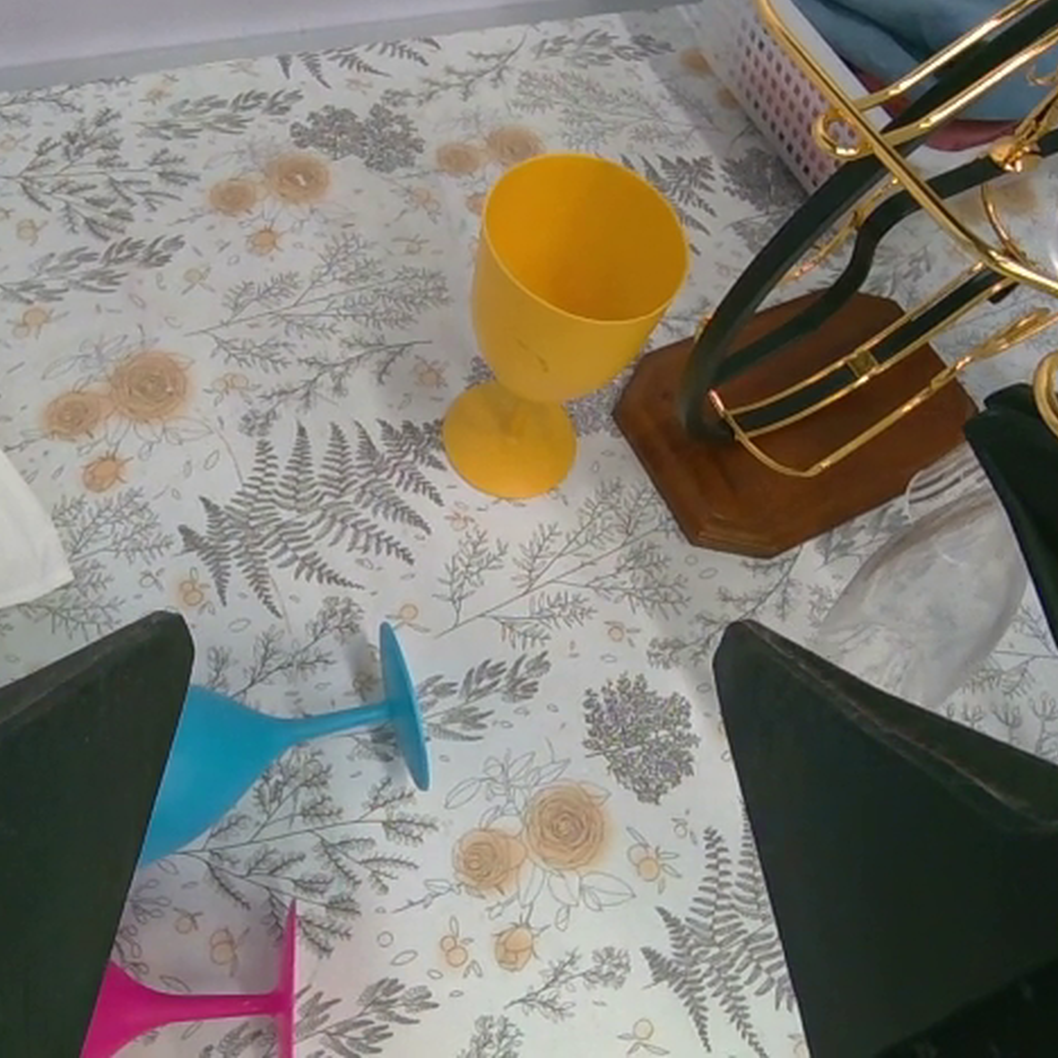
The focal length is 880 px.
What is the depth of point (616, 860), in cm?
40.8
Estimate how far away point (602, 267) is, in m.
0.39
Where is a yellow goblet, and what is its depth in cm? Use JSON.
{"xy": [582, 243], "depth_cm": 38.7}
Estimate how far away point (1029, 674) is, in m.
0.48
